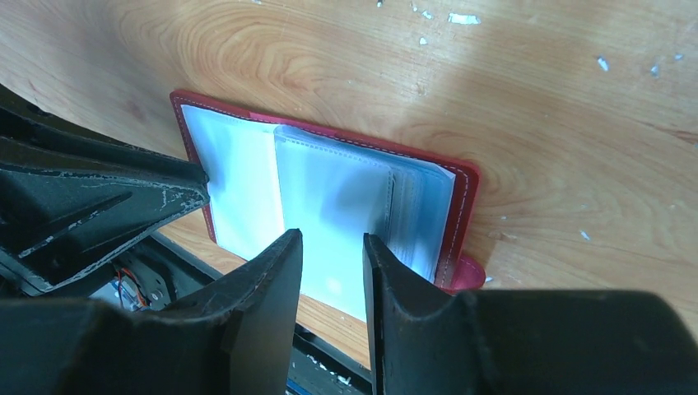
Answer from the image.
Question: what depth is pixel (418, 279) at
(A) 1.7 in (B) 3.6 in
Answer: (B) 3.6 in

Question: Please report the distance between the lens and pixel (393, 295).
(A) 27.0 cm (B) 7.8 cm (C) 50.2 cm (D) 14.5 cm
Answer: (B) 7.8 cm

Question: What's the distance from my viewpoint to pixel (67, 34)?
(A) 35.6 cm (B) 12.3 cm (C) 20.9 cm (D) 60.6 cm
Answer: (C) 20.9 cm

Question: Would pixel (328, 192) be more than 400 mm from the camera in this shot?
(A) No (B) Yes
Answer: (A) No

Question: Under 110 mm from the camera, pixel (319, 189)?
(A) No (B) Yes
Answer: (A) No

